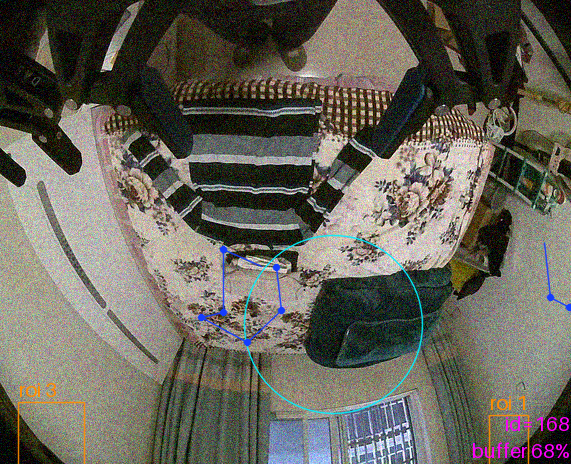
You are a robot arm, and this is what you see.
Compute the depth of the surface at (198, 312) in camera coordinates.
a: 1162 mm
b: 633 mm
a

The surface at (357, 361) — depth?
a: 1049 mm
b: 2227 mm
a

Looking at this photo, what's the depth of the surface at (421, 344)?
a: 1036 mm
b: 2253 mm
a

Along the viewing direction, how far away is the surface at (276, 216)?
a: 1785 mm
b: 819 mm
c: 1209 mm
b

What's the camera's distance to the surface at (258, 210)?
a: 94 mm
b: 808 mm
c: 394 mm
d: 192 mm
b

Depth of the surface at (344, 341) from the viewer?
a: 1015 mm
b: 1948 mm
a

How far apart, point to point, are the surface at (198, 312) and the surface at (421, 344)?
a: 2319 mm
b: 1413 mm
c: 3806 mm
b

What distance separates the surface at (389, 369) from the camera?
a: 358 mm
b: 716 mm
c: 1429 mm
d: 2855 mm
c

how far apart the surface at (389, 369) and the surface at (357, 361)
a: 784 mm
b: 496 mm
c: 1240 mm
a

